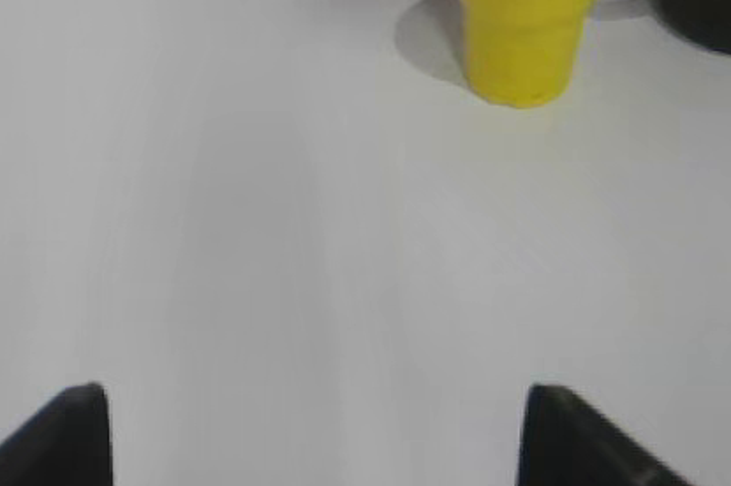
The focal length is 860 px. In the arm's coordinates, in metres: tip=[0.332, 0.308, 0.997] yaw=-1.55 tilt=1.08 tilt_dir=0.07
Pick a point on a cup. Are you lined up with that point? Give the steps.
Cup: pixel (524, 7)
Going straight down, the gripper lands: below the image
Error right in the image ≈ 0.081 m
Error up in the image ≈ 0.245 m
Image right, in the arm's axes = (cos(yaw), sin(yaw)) = (cos(-1.55), sin(-1.55)) = (0.021, -1.000)
Image up, in the arm's axes = (-sin(yaw), cos(yaw)) = (1.000, 0.021)
Move = error right × image right + error up × image up = 0.081 × (0.021, -1.000) + 0.245 × (1.000, 0.021) = (0.247, -0.076) m
Goal = tip + move = (0.332, 0.308) + (0.247, -0.076) = (0.579, 0.232) m
Distance to move = √(0.247² + (-0.076)²) = 0.258 m
Lined up (within 0.02 m)? 0.258 ≥ 0.02, so no
